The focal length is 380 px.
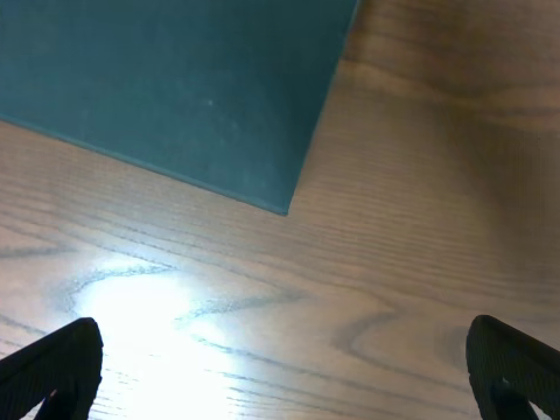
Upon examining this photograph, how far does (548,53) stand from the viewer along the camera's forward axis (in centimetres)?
32.6

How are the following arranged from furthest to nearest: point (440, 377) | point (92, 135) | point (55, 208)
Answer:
point (440, 377) > point (55, 208) > point (92, 135)

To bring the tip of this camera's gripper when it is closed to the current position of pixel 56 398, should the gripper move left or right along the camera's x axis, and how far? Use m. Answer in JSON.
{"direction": "left", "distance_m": 0.049}

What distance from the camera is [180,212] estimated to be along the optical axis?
12.28 inches

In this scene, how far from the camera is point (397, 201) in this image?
0.32 m

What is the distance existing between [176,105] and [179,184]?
9.6 cm

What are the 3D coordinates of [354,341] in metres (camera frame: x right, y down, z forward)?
(0.064, 0.113, 0.327)

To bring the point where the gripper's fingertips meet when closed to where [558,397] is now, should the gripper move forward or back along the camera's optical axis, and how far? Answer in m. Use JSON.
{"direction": "back", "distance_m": 0.031}

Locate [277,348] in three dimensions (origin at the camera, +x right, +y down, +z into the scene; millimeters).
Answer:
(-2, 118, 323)

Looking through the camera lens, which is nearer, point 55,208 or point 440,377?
point 55,208

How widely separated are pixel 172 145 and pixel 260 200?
0.06 metres

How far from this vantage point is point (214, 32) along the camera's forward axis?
22.6 centimetres

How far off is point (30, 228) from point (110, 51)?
0.17 meters

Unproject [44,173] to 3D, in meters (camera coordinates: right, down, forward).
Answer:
(-0.190, -0.030, 0.303)

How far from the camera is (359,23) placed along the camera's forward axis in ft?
1.03

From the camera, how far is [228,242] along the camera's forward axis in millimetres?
316

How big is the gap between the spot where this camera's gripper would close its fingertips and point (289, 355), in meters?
0.25

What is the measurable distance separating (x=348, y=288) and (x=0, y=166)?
11.88 inches

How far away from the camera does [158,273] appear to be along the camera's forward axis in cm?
31.3

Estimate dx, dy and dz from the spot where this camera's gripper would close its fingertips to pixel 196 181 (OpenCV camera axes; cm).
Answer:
(-5.0, -5.2, 13.6)

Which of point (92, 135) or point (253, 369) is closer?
point (92, 135)

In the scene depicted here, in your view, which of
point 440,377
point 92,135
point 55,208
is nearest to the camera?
point 92,135

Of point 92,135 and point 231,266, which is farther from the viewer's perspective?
point 231,266

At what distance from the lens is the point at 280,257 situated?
319mm

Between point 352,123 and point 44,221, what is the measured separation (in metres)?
0.27

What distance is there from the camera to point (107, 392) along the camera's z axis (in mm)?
315

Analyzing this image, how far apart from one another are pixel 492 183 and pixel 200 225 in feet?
0.84
